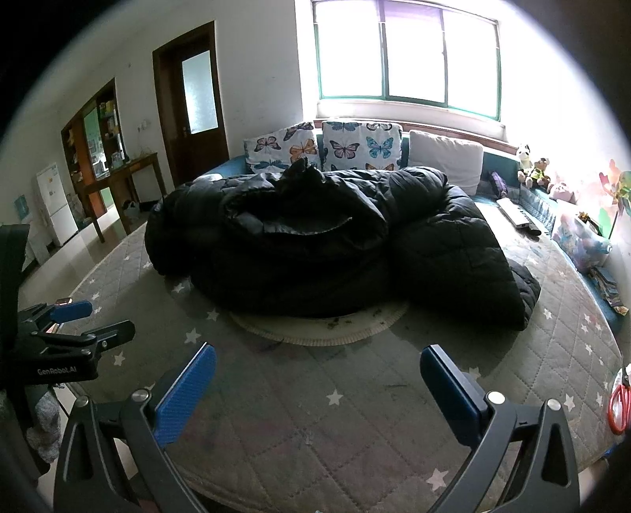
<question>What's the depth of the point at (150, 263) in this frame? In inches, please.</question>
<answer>18 inches</answer>
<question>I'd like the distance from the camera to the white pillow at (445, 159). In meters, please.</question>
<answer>1.40 meters</answer>
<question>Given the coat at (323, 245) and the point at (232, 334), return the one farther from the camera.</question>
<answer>the point at (232, 334)</answer>
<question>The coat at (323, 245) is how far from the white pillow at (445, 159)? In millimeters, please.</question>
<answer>1653 millimeters</answer>
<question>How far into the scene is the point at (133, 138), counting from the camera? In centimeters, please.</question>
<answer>202 centimeters</answer>
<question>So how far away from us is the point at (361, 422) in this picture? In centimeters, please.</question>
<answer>20 centimeters</answer>
